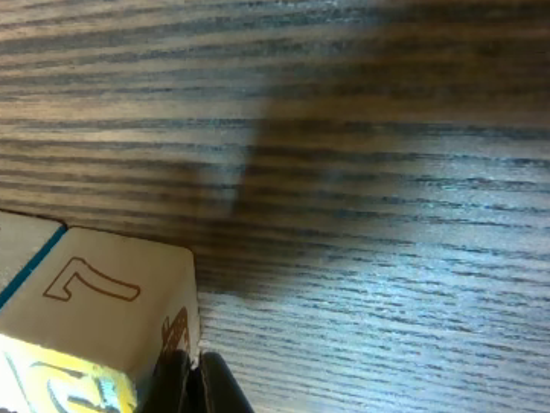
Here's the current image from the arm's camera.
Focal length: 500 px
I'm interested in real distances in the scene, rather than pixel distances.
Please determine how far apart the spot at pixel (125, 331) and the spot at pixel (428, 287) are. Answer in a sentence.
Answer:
I get 52 mm.
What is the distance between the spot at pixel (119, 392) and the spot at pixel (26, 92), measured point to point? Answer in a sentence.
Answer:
I get 56 mm.
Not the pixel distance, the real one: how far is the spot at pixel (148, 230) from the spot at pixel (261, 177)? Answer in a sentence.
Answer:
My estimate is 28 mm.
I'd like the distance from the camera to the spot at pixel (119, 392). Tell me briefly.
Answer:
Looks like 77 mm.
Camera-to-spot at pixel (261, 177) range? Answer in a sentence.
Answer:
The camera is 85 mm from the spot at pixel (261, 177).
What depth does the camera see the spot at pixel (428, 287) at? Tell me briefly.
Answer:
About 91 mm from the camera.
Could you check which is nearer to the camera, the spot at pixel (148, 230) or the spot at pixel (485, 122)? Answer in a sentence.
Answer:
The spot at pixel (485, 122) is in front.
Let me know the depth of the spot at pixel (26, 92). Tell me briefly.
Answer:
Around 85 mm.
